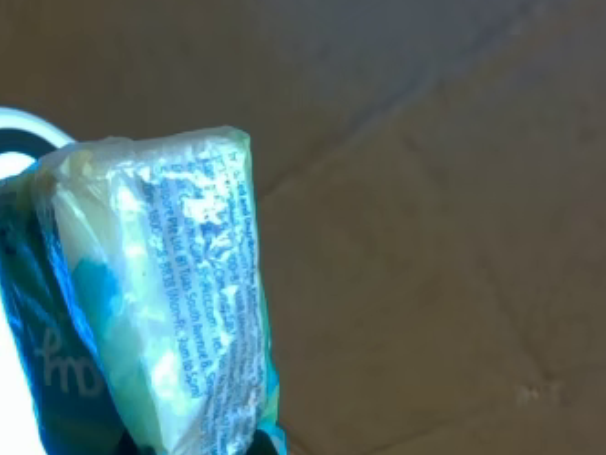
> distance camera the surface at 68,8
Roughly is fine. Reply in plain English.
The z-distance from the camera to the surface at 68,8 is 213 millimetres.
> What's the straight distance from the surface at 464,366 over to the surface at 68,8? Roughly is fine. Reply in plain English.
The surface at 464,366 and the surface at 68,8 sit about 223 millimetres from each other.
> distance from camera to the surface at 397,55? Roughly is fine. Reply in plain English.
From the lens, the surface at 397,55 is about 205 millimetres away.
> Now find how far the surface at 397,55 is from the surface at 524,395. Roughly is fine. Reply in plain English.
Straight-line distance, the surface at 524,395 to the surface at 397,55: 166 millimetres.
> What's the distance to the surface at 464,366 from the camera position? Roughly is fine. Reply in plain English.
In camera coordinates, the surface at 464,366 has a depth of 275 millimetres.
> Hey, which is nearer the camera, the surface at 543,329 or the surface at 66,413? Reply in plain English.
Comparing the surface at 543,329 and the surface at 66,413, the smaller distance from the camera belongs to the surface at 66,413.
